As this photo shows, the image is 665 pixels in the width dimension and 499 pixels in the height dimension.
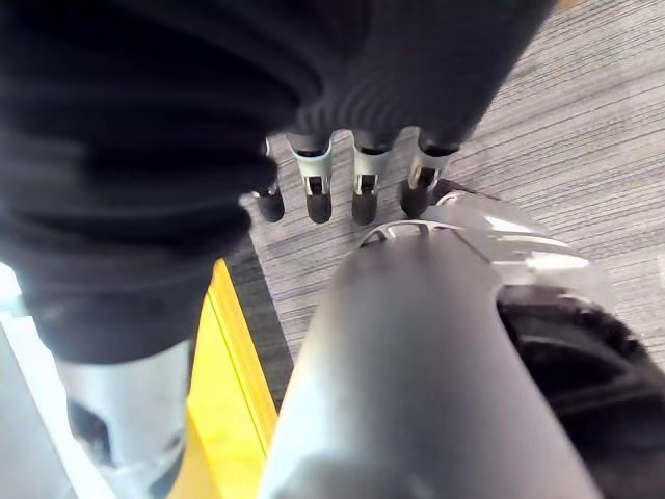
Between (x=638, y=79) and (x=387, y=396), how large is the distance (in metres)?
0.639

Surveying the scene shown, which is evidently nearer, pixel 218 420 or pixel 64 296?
pixel 64 296

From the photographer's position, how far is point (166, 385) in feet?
0.231

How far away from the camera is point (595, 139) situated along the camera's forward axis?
474mm

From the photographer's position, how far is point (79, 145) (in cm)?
4.2

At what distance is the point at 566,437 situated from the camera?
3.00 inches

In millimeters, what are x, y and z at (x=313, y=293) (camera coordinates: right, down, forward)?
(-6, 57, 656)

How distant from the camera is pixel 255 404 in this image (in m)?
0.533

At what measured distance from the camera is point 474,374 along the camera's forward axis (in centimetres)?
7.1

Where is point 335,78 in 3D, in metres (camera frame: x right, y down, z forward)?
(0.004, -0.038, 0.068)

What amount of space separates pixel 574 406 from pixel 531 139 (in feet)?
1.733

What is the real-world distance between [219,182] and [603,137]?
2.034 ft

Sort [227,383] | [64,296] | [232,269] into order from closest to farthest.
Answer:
[64,296], [227,383], [232,269]

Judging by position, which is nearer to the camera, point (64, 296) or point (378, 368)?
point (64, 296)

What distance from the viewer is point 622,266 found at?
49.0cm

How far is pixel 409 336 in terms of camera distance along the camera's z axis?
7.9 centimetres

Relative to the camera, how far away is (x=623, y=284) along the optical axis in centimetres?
49.4

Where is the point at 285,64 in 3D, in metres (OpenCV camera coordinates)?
(-0.005, -0.034, 0.056)

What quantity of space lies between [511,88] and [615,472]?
0.562 metres

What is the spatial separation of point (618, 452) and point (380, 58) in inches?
3.97

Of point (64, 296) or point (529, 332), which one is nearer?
point (64, 296)

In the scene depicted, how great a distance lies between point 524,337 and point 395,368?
3.1cm

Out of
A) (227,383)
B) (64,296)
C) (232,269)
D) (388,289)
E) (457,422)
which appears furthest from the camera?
(232,269)
